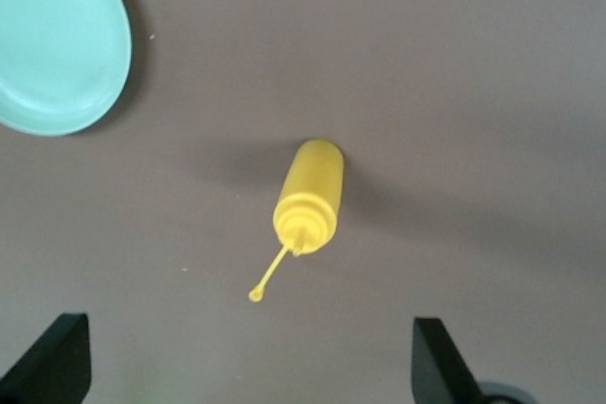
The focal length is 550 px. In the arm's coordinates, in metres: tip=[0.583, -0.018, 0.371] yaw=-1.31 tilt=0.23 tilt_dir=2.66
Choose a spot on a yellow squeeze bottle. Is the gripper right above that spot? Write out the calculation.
Yellow squeeze bottle: at (306, 215)
Spot straight below the gripper: (337, 82)
Error right in the image ≈ -0.013 m
Error up in the image ≈ -0.071 m
Image right, in the arm's axes = (cos(yaw), sin(yaw)) = (cos(-1.31), sin(-1.31)) = (0.258, -0.966)
Image up, in the arm's axes = (-sin(yaw), cos(yaw)) = (0.966, 0.258)
Move = error right · image right + error up · image up = -0.013 · (0.258, -0.966) + (-0.071) · (0.966, 0.258) = (-0.072, -0.006) m
Target = tip + move = (0.583, -0.018) + (-0.072, -0.006) = (0.511, -0.024) m
Distance to move = √((-0.072)² + (-0.006)²) = 0.072 m
Lined up (within 0.02 m)? 0.072 ≥ 0.02, so no
